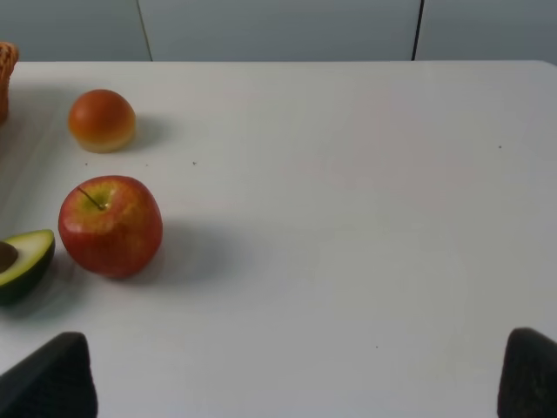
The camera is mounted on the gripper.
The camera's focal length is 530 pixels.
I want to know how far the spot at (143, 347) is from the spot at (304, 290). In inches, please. Just about 5.2 inches.
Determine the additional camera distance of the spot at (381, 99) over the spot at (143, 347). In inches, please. The gap is 7.3 inches.
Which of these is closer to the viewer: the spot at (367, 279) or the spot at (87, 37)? I'd say the spot at (367, 279).
